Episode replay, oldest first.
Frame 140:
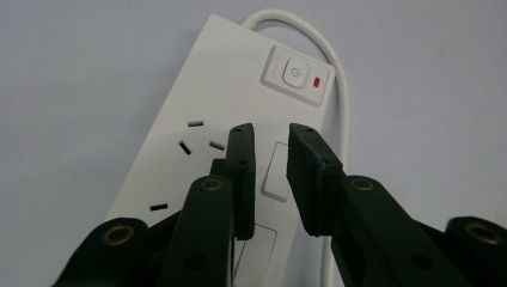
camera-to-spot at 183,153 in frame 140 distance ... 13 centimeters
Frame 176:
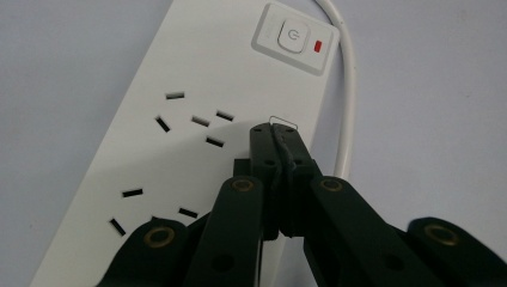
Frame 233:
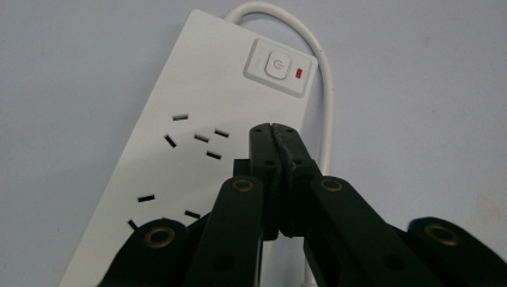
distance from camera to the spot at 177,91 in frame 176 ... 11 centimeters
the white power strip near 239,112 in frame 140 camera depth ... 14 centimeters
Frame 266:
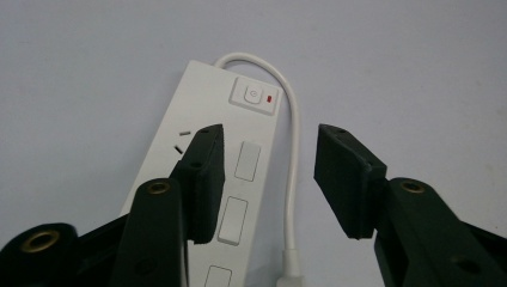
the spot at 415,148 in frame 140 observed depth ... 19 centimeters
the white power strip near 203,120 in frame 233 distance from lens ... 14 centimeters
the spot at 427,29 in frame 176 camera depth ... 18 centimeters
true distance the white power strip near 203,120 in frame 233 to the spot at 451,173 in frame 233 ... 19 centimeters
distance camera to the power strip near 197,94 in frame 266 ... 21 centimeters
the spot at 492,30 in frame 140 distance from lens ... 24 centimeters
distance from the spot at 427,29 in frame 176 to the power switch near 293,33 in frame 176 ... 12 centimeters
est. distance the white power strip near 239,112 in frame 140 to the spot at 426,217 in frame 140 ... 14 centimeters
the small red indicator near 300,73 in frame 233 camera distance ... 16 centimeters
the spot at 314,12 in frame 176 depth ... 17 centimeters
